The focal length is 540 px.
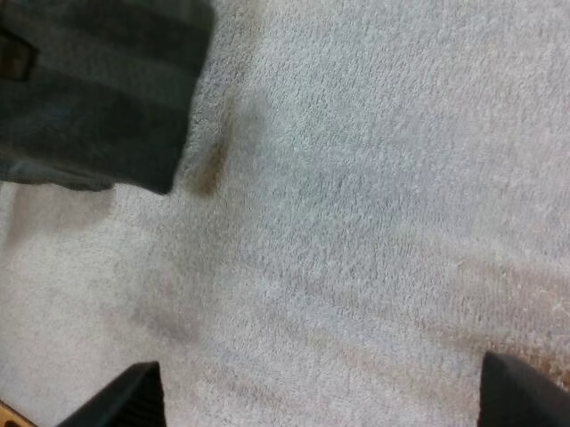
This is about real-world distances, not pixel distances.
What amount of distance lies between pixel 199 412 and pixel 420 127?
0.234 meters

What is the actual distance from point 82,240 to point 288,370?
235mm

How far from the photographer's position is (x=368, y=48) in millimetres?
344

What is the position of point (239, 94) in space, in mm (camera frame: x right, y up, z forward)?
(-39, 94, 399)

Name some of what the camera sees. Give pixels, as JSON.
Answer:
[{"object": "held towel", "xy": [99, 89]}]

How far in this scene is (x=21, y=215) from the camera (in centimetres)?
52.6

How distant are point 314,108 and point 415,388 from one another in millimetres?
185

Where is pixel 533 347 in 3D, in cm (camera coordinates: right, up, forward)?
(11.6, -6.0, 26.2)

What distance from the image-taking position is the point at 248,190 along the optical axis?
37.8 cm

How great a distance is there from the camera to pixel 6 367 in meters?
0.495

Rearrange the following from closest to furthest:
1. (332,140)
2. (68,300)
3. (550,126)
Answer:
(550,126), (332,140), (68,300)

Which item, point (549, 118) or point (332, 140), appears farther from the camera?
point (332, 140)

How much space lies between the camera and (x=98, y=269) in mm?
451

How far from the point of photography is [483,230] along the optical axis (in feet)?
0.933

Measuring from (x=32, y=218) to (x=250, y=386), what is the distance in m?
0.296

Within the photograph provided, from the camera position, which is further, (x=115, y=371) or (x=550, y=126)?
(x=115, y=371)

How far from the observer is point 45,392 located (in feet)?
1.507

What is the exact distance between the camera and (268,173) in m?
0.371
